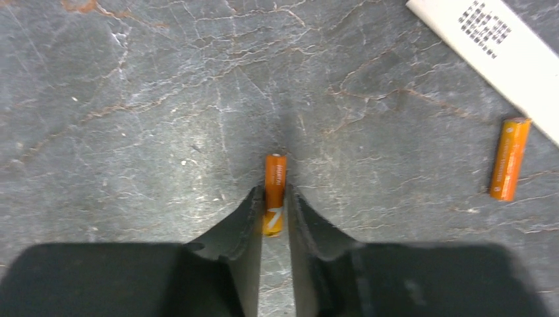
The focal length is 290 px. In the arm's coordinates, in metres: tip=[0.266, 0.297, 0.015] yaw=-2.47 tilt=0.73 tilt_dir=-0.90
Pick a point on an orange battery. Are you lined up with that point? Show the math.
Orange battery: pixel (515, 131)
Where the gripper would land if lowered straight down: (275, 192)
Error right in the image ~ 0.120 m
Error up in the image ~ 0.031 m
Image right, in the arm's axes = (cos(yaw), sin(yaw)) = (cos(-2.47), sin(-2.47)) = (-0.783, -0.622)
Image up, in the arm's axes = (-sin(yaw), cos(yaw)) = (0.622, -0.783)
Move = error right * image right + error up * image up = 0.120 * (-0.783, -0.622) + 0.031 * (0.622, -0.783) = (-0.075, -0.099) m
Goal = tip + move = (0.266, 0.297) + (-0.075, -0.099) = (0.191, 0.198) m
Distance to move = sqrt((-0.075)**2 + (-0.099)**2) = 0.124 m
Lined up (within 0.02 m)? 0.124 >= 0.02, so no
